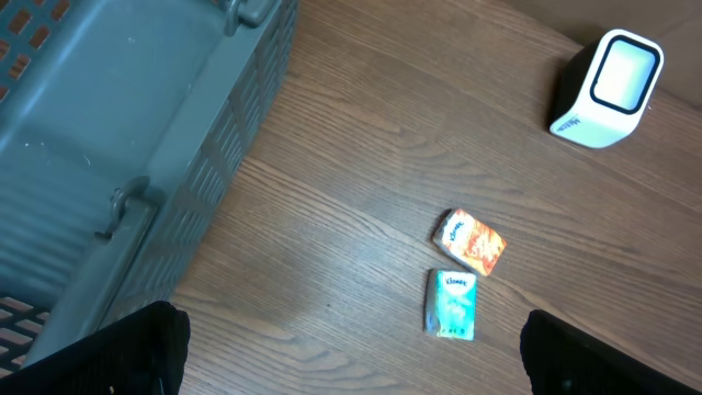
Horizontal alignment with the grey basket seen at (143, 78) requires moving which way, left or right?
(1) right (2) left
2
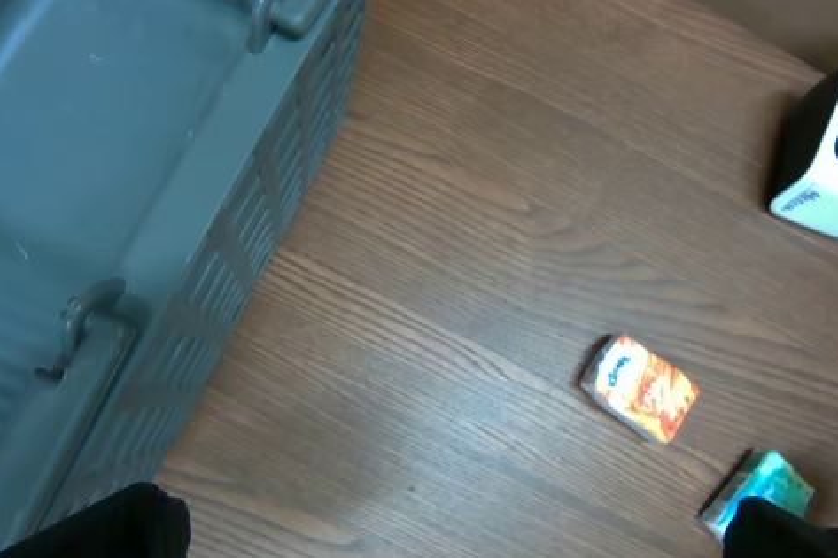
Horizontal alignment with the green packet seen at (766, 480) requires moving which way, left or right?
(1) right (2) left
1
